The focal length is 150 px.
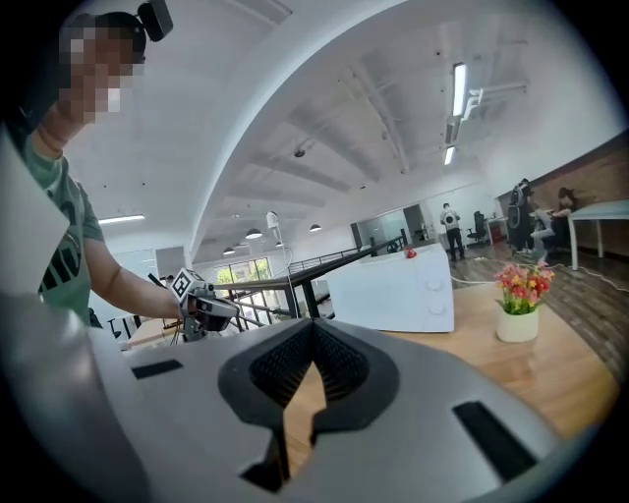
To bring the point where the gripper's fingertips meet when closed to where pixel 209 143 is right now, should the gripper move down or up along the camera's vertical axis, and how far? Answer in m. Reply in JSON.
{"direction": "up", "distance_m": 1.707}

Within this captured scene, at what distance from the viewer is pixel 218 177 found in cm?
134.7

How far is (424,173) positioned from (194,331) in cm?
671.1

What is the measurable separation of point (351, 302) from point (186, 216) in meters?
5.392

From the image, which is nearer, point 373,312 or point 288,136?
point 373,312

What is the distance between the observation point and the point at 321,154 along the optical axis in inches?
143.01

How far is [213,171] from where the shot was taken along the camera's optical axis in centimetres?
155.9

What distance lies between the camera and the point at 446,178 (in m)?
3.948

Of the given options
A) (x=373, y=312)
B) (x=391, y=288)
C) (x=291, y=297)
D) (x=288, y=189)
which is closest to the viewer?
(x=391, y=288)

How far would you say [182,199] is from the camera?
3434mm

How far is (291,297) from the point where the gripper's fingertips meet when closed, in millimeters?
792

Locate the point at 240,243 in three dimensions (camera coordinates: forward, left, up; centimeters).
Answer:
(641.0, 347.1, 22.1)

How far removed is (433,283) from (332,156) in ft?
14.382

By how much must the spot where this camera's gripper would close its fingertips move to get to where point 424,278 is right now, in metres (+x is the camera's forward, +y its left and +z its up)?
(0.269, -0.326, -0.037)

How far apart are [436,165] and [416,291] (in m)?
6.339

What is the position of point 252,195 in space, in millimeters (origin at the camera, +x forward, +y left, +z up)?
(4452, 2060, 1720)

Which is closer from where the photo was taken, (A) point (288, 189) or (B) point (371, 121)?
(B) point (371, 121)

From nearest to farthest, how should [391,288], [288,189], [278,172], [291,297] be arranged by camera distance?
1. [391,288]
2. [291,297]
3. [278,172]
4. [288,189]

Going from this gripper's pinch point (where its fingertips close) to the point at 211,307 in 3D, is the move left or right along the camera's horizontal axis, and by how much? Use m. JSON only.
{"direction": "left", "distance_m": 0.230}

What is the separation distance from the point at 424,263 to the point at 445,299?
0.406 ft

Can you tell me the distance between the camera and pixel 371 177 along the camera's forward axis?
5097 mm

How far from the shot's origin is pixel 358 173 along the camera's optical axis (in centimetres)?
501.0

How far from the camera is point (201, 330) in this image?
11.48 inches

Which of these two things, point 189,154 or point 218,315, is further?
point 189,154

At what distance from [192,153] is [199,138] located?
1.497ft

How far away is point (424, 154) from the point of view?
3728mm

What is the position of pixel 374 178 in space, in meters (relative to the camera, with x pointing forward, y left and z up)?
(5.279, -2.326, 2.733)
